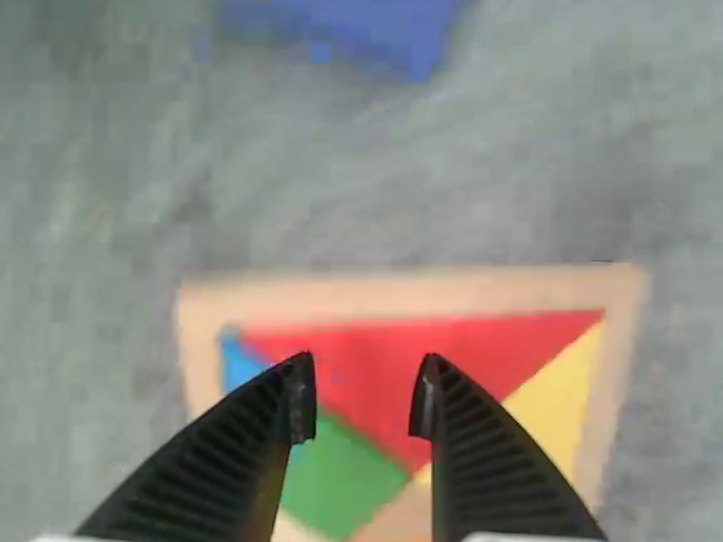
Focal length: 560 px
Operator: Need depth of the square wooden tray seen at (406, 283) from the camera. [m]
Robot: 0.144 metres.
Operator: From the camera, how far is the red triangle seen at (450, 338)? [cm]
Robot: Approximately 15.0 centimetres.
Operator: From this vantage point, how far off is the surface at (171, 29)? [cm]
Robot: It's roughly 12.4 centimetres from the lens.
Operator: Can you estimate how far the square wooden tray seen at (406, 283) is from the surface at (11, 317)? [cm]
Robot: Approximately 10.3 centimetres.
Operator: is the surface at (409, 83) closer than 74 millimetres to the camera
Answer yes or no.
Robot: No.
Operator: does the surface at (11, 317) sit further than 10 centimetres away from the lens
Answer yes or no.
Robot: Yes.
